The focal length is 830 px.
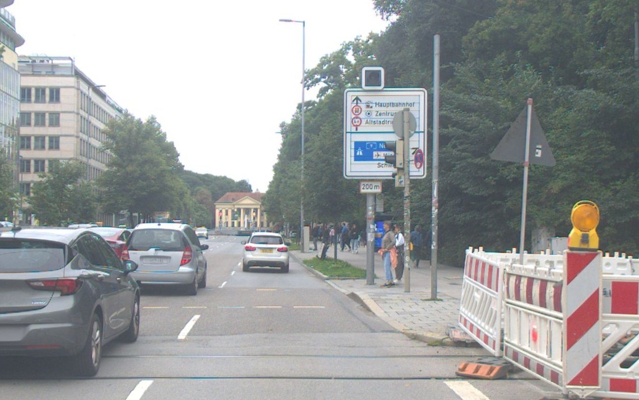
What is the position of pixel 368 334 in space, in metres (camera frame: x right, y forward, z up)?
(0.68, 11.51, -1.77)

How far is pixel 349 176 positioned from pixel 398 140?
1.69 metres

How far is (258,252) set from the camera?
3048 centimetres

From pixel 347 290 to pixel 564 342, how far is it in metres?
13.6

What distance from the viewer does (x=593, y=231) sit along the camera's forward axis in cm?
2604

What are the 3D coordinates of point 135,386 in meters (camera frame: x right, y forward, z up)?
(-1.72, 7.64, -1.66)

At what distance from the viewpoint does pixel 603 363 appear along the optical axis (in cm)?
656

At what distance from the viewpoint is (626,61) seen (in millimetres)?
29338

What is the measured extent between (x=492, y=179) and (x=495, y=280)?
19.3 m

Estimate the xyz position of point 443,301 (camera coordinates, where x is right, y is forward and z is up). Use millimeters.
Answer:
(2311, 15539, -1808)

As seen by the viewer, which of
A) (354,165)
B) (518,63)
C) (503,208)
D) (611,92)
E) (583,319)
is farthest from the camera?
(518,63)

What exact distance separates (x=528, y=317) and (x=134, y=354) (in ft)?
14.9

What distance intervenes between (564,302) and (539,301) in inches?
26.1

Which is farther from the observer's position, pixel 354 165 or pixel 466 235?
pixel 466 235

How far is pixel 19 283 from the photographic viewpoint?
285 inches

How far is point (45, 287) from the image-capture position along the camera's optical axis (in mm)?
7306

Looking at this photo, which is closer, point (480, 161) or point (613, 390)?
point (613, 390)

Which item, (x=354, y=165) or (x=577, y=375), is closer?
(x=577, y=375)

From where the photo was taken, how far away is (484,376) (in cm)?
835

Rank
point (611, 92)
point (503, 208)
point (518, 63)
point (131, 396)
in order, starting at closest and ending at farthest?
point (131, 396) → point (611, 92) → point (503, 208) → point (518, 63)

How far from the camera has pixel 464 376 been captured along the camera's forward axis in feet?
27.8

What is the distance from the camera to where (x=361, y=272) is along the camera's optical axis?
28133 mm

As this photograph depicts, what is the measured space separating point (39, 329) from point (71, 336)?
30 cm
